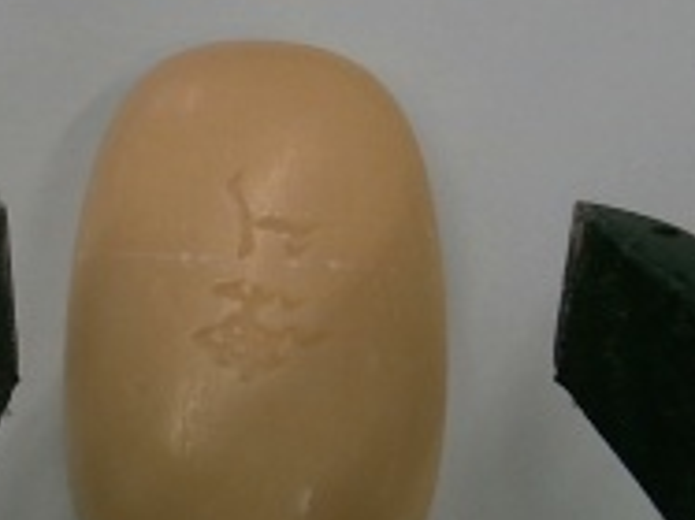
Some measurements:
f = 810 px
**Give the pixel coordinates of the soap. It may not be in the frame, in which case answer "null".**
[254, 328]

**what depth is the point at [377, 191] at**
approximately 12.4 cm

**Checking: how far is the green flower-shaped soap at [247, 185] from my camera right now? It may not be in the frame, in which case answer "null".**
null

